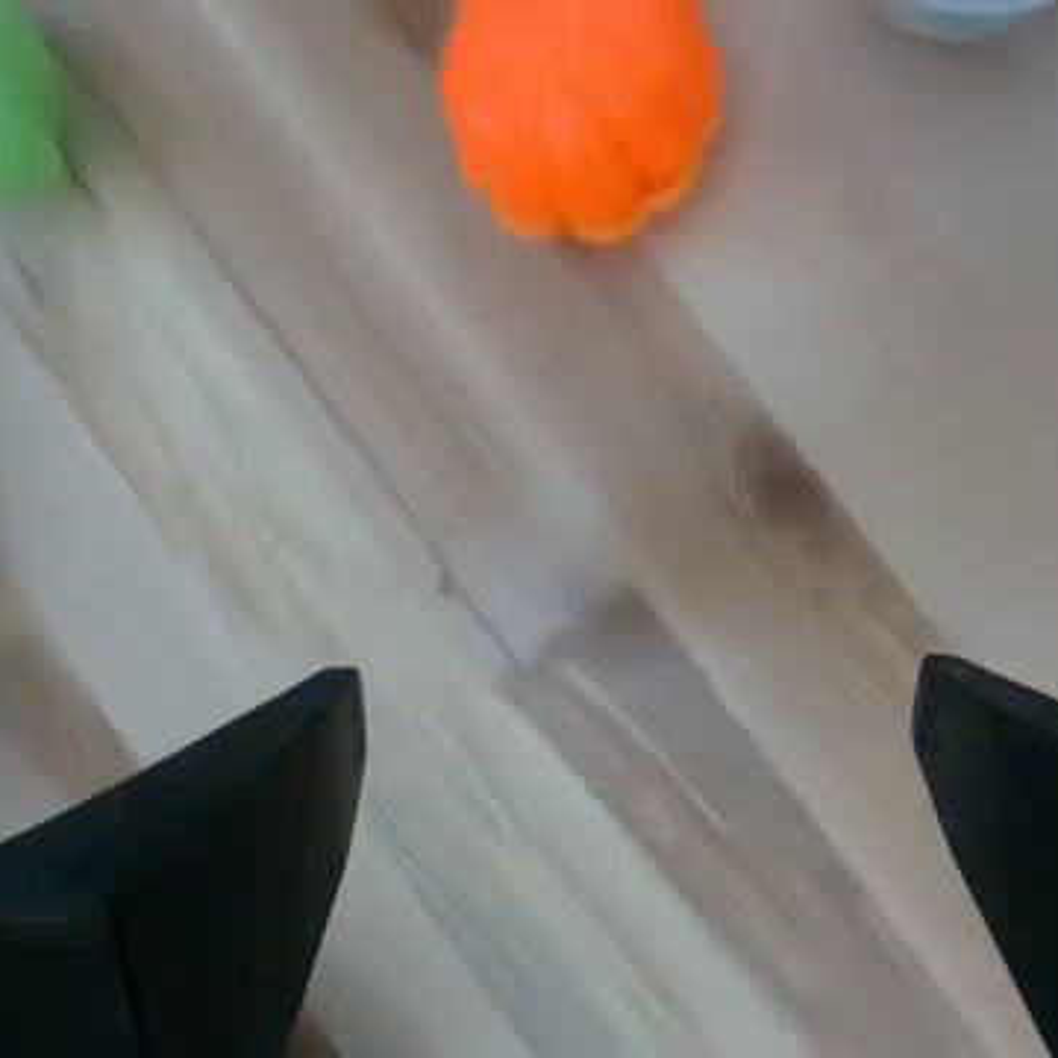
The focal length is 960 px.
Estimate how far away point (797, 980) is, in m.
0.201
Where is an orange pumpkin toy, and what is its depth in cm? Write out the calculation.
Position in the image: (580, 77)
Edges: (448, 121), (718, 121)
Size in pixels = 718 - 448 = 270 px
True size ≈ 4.9 cm
Distance from the camera = focal length × true size / size in pixels = 960 × 4.9 / 270 = 17.4 cm
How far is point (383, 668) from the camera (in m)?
0.219
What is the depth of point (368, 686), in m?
0.220
